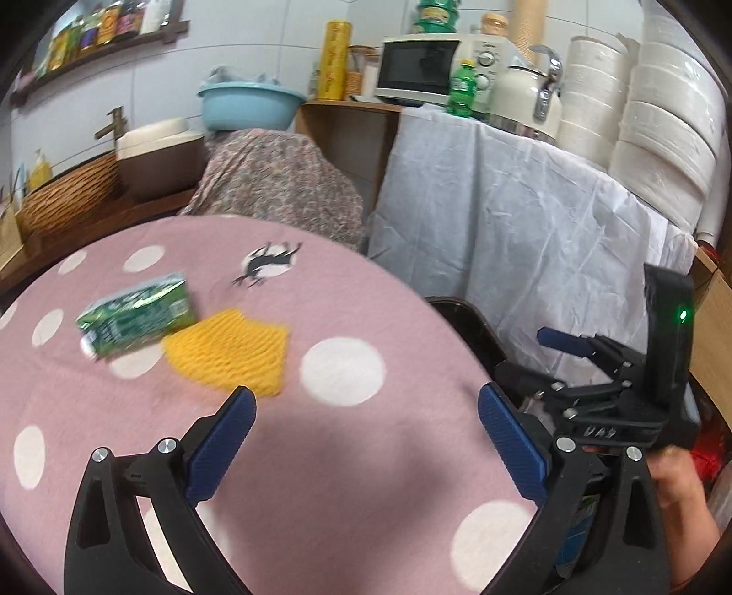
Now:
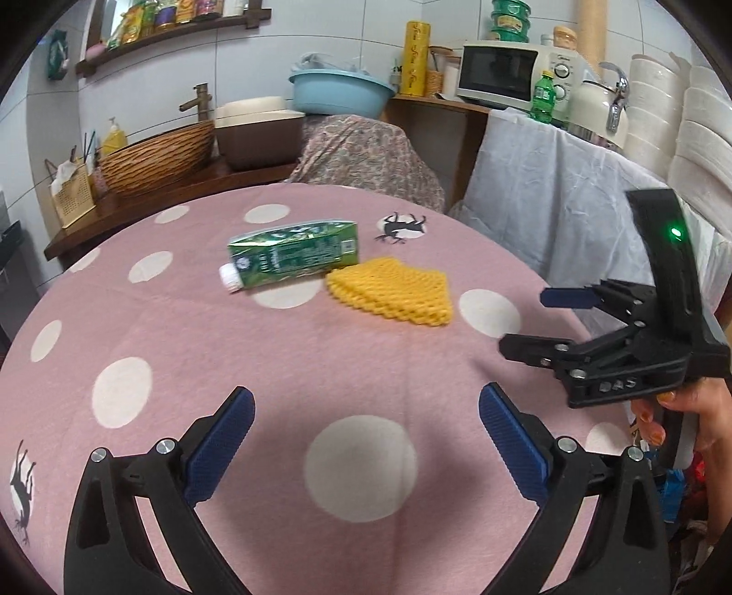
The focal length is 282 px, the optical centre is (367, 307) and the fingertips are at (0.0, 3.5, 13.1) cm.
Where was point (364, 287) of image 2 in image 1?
[190, 355]
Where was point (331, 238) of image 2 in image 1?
[160, 302]
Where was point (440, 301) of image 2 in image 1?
[266, 369]
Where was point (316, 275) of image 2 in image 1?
[159, 339]
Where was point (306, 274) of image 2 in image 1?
[149, 340]
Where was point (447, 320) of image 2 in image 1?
[275, 389]
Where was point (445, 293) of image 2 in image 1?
[278, 355]
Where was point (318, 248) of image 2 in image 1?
[150, 314]
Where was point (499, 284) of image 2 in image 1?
[366, 327]
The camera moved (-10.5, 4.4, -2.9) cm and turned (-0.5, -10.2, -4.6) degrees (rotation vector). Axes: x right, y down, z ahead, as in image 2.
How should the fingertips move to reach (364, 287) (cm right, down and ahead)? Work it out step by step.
Match in image 1: (190, 355)
Lens distortion: too large to triangulate
Depth by eye ≈ 23.4 cm
Right of the camera = (x - centre x) · depth / focal length = (364 - 367) · 23.4 / 282 = -0.2 cm
Down from the camera = (y - centre y) · depth / focal length = (287 - 307) · 23.4 / 282 = -1.7 cm
Offset = (right, down, depth) - fingertips = (-0.2, -1.7, 23.4) - (0.0, 3.5, 13.1) = (-0.2, -5.2, 10.3) cm
Between the fingers? no
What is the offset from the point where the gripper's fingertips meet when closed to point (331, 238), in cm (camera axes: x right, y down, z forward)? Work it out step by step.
Match in image 1: (160, 302)
Lens distortion: too large to triangulate
Depth by eye ≈ 25.0 cm
Right of the camera ≈ -3.2 cm
Down from the camera ≈ -6.3 cm
Offset = (right, down, depth) - fingertips = (-3.2, -6.3, 25.0) - (0.0, 3.5, 13.1) = (-3.2, -9.8, 11.9) cm
Between the fingers? no
